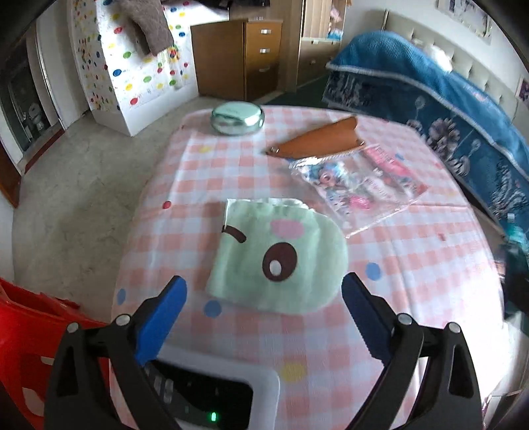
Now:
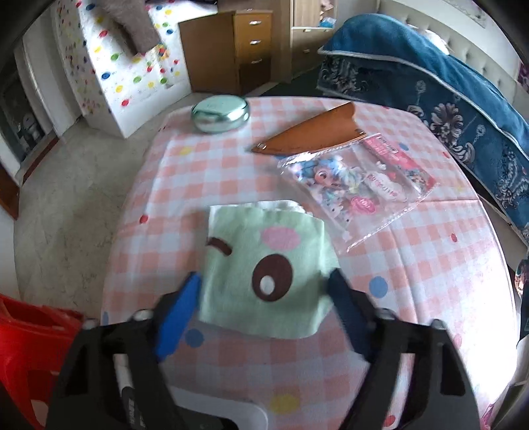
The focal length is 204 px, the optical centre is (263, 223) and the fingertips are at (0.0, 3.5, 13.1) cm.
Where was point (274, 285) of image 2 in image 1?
[281, 268]
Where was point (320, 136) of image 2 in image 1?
[325, 144]
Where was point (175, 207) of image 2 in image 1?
[197, 197]
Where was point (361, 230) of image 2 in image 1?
[358, 223]
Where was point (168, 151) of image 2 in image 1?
[189, 148]
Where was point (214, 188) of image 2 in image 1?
[232, 182]
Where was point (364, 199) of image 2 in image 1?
[362, 198]
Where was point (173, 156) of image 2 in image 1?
[194, 152]
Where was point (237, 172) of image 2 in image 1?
[253, 170]
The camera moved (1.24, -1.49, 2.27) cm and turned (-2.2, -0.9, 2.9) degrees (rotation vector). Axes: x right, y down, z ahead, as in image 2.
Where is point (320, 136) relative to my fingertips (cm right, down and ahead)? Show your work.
In image 1: (325, 144)
Lens distortion: small
Corrected for the turn = (325, 144) rotated by (2.2, 0.9, -2.9) degrees = (325, 131)
Shift in x = 325 - 320 = 5 px, too small to triangulate
Depth ≈ 18.4 cm
Right of the camera ≈ 5.6 cm
Down from the camera ≈ -8.7 cm
From the fingertips = (right, down, depth) - fingertips = (5.6, -8.7, 18.4) - (0.0, 3.5, 13.1) = (5.6, -12.2, 5.3) cm
Between the fingers? no
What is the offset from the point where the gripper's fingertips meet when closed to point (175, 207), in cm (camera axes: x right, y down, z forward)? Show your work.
In image 1: (197, 197)
Lens distortion: too large to triangulate
Depth ≈ 15.1 cm
Right of the camera ≈ -7.0 cm
Down from the camera ≈ -1.2 cm
From the fingertips = (right, down, depth) - fingertips = (-7.0, -1.2, 15.1) - (0.0, 3.5, 13.1) = (-7.0, -4.7, 2.0) cm
Between the fingers? no
